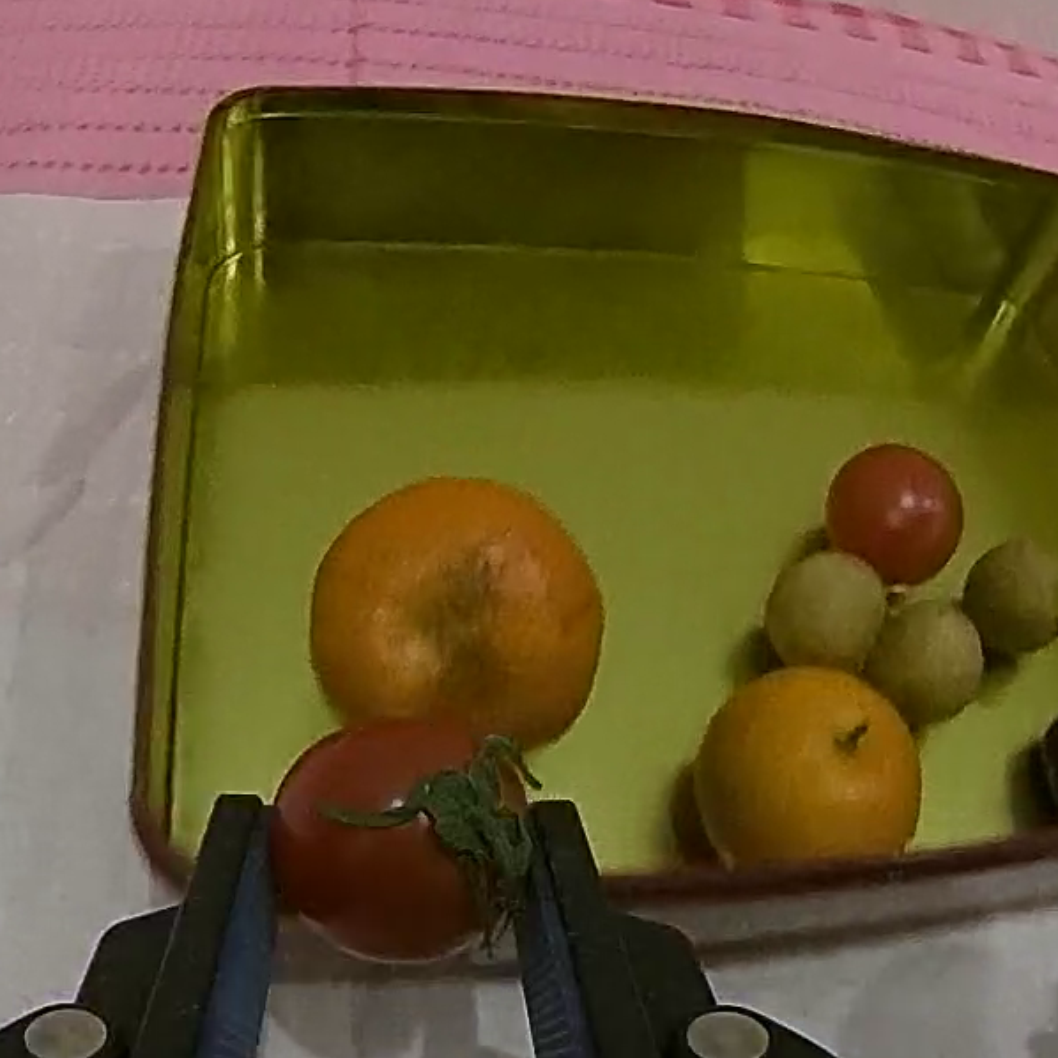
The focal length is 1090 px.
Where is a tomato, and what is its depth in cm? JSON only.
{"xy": [388, 892], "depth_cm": 10.3}
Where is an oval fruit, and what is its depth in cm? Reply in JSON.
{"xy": [802, 756], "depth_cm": 16.4}
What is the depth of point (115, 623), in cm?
20.4
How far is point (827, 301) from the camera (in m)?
0.271
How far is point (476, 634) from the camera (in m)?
0.139
